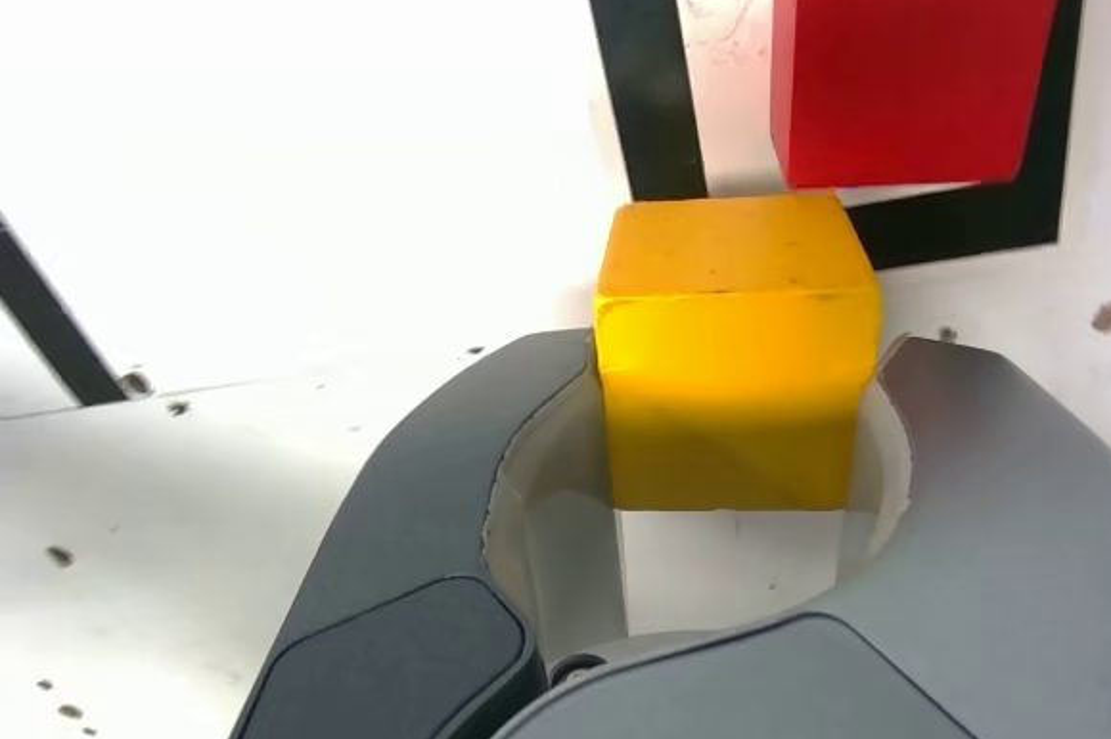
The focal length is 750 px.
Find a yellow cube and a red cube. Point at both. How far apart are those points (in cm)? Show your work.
Yellow cube: pixel (738, 305), depth: about 10.2 cm
Red cube: pixel (908, 46), depth: about 11.9 cm
Offset across the image: about 5.4 cm
Depth offset = 11.9 - 10.2 = 1.7 cm
Distance = sqrt(offset across the image^2 + depth offset^2) = sqrt(5.4^2 + 1.7^2) = 5.7 cm
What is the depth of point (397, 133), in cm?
17.7
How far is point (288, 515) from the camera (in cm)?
25.6
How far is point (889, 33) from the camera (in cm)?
11.8
